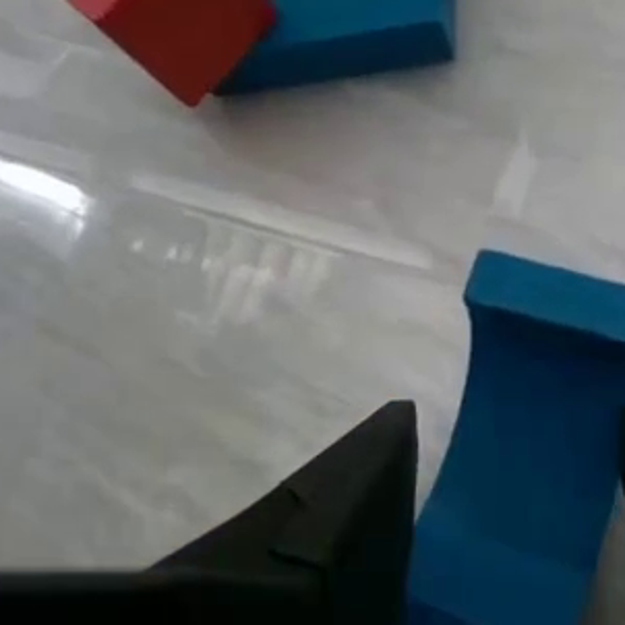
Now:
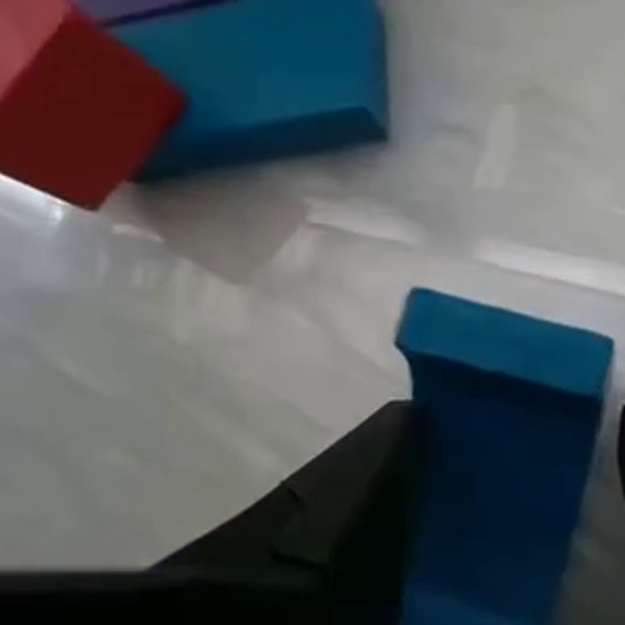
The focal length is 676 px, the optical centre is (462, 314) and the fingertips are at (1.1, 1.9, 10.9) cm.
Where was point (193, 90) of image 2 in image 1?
[285, 8]
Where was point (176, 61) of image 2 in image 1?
out of view
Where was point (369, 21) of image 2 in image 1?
out of view
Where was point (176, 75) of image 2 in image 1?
out of view
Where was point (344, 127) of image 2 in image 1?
[417, 44]
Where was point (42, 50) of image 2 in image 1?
out of view
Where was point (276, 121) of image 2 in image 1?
[358, 32]
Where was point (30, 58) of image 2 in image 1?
out of view
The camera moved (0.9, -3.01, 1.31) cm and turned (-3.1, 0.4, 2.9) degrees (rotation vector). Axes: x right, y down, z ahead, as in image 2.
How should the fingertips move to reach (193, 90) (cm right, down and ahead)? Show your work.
Match in image 1: (285, 8)
Lens distortion: small
Without the rotation = (285, 8) rotated by (3.1, -0.4, -2.9) degrees = (259, -28)
Shift in y = -28 - 90 = -118 px
Pixels from centre = -28 - 314 = -342 px
Depth = (focal length * move down - pixels from centre * move ahead) / shift = (676 * (-3.01) - (-342) * 1.31) / (-118) = (-2034.76 - (-448.02)) / (-118) = -1586.74 / (-118) = 13.4 cm
Right of the camera = (x - centre x) * depth / focal length = (193 - 462) * 13.4 / 676 = -5.3 cm
Down from the camera = (y - centre y) * depth / focal length = (90 - 314) * 13.4 / 676 = -4.4 cm
Offset = (right, down, depth) - fingertips = (-5.3, -4.4, 13.4) - (1.1, 1.9, 10.9) = (-6.4, -6.3, 2.5) cm
If I closed now, would that point be between the fingertips? no
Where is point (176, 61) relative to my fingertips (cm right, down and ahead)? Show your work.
Match in image 1: out of view, so can't triangulate
Depth ~ 13.5 cm
Right of the camera = (x - centre x) * depth / focal length = (176 - 462) * 13.5 / 676 = -5.7 cm
Down from the camera = (y - centre y) * depth / focal length = (61 - 314) * 13.5 / 676 = -5.1 cm
Offset = (right, down, depth) - fingertips = (-5.7, -5.1, 13.5) - (1.1, 1.9, 10.9) = (-6.8, -7.0, 2.6) cm
If I closed now, would that point be between the fingertips? no
